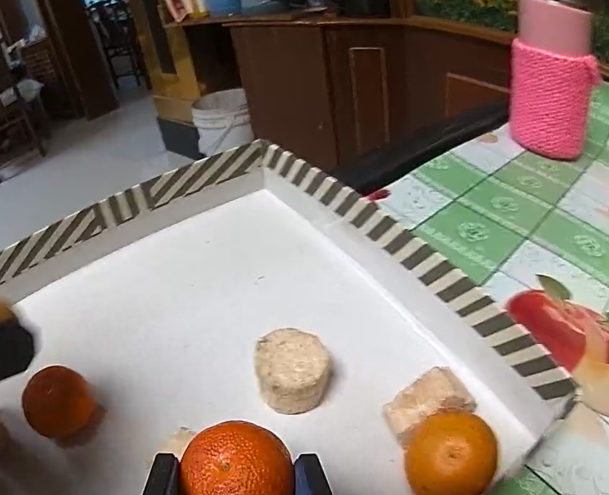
By my estimate, the point at x=102, y=214 is 230 millimetres from the camera.
The camera sees the point at x=161, y=120 at a depth of 2244 millimetres.
Comparing the point at x=574, y=184 with the point at x=400, y=261, the nearer to the camera is the point at x=400, y=261.
Relative to the camera, the point at x=553, y=274 sits at a depth of 239 millimetres.
